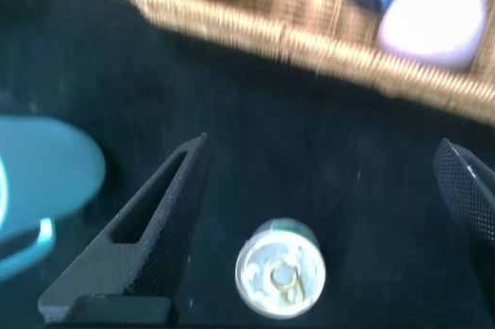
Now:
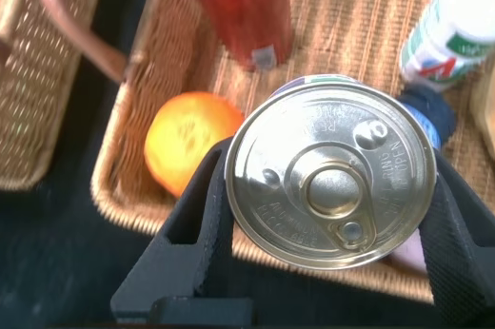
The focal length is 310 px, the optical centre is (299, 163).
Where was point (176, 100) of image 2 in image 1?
out of view
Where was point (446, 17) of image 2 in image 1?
out of view
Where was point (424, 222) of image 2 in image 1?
on the gripper
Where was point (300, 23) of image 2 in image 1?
out of view
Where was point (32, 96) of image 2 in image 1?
out of view
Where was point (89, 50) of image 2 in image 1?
out of view
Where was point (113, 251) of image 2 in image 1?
[103, 55]
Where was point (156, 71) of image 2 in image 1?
out of view
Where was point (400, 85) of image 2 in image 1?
out of view
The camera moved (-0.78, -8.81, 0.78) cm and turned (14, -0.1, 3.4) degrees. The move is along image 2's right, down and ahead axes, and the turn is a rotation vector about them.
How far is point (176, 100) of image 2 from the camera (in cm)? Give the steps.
Same point in image 1: out of view, so can't triangulate
Estimated depth ≈ 19.4 cm
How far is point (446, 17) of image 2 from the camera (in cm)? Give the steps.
Same point in image 1: out of view, so can't triangulate
Estimated depth ≈ 16.7 cm
